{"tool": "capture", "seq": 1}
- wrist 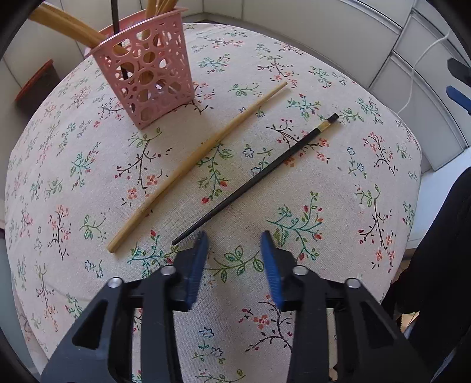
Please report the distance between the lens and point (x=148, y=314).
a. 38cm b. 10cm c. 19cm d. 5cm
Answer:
d
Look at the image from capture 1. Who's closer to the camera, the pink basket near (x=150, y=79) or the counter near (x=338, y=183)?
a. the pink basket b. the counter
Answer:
a
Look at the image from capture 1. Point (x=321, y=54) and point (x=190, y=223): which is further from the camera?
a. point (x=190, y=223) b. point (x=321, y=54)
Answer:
b
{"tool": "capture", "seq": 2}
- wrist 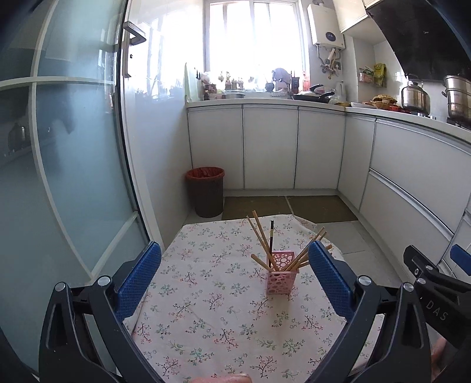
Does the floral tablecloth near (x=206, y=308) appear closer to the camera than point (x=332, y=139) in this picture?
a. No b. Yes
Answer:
b
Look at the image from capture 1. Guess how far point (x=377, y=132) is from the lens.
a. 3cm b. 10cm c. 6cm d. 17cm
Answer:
d
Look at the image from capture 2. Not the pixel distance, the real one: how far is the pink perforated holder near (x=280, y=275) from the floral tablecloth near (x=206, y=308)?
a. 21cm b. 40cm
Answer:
a
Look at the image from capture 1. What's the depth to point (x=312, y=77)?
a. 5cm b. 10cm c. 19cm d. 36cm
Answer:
c
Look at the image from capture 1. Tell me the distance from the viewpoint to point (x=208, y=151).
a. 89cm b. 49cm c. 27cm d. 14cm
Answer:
d
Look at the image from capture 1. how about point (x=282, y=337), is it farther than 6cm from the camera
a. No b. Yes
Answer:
b
